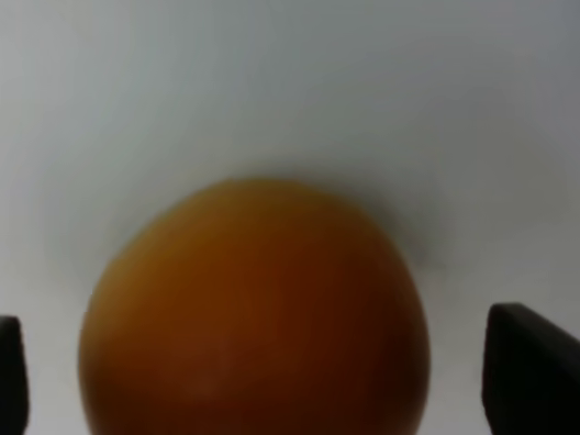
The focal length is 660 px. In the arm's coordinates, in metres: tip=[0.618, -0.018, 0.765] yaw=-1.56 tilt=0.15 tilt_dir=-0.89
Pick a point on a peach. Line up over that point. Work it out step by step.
Peach: pixel (255, 315)
Where the gripper would land: (257, 345)
Offset right in the image ≈ -0.003 m
Offset up in the image ≈ 0.013 m
Image right, in the arm's axes = (cos(yaw), sin(yaw)) = (cos(-1.56), sin(-1.56)) = (0.011, -1.000)
Image up, in the arm's axes = (-sin(yaw), cos(yaw)) = (1.000, 0.011)
Move = offset right × image right + offset up × image up = -0.003 × (0.011, -1.000) + 0.013 × (1.000, 0.011) = (0.013, 0.003) m
New position = tip + move = (0.618, -0.018) + (0.013, 0.003) = (0.631, -0.015) m
Distance to move = √(0.013² + 0.003²) = 0.013 m
Lined up to begin with (within 0.02 m)? 0.013 < 0.02, so yes
